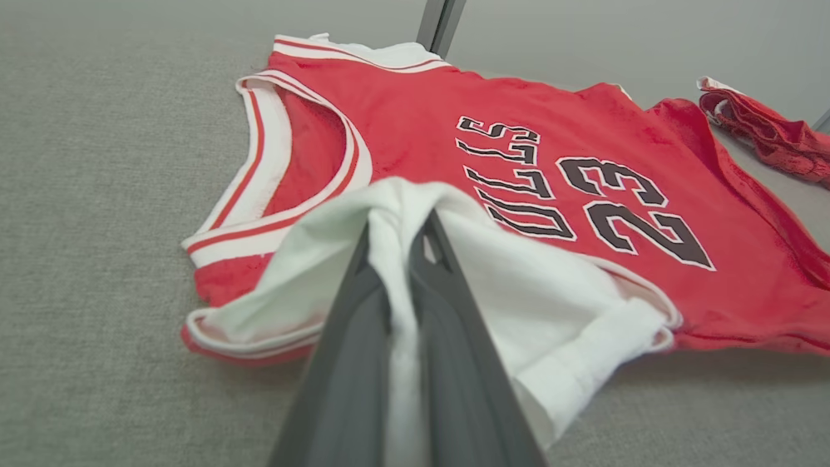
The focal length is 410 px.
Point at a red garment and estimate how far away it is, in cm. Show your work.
Pixel: (800, 151)
Edges: (773, 167), (794, 121)
Span in pixels = sqrt((794 - 773)^2 + (167 - 121)^2) = 51 px
True span: about 5.0 cm
Distance from the camera = focal length * true span / span in pixels = 410 * 5.0 / 51 = 40.2 cm
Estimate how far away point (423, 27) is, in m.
0.701
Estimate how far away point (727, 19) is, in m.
0.796
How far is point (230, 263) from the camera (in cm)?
16.5
